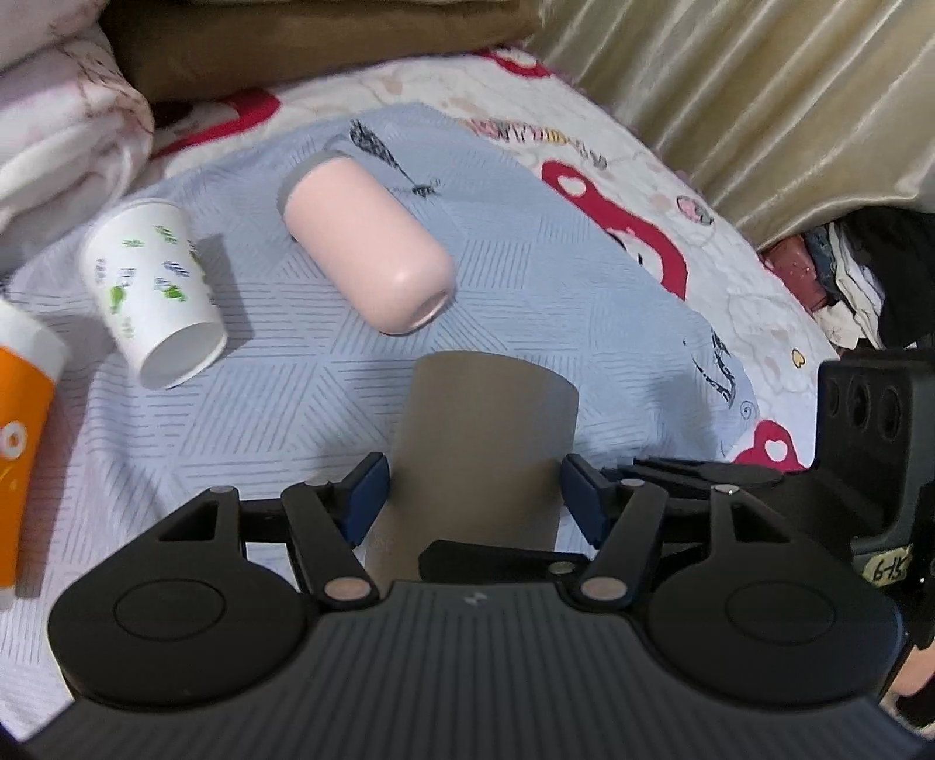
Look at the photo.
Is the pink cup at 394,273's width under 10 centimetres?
yes

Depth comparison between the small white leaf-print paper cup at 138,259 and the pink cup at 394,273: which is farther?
the pink cup

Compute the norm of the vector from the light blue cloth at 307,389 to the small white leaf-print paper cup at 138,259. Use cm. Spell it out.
eleven centimetres

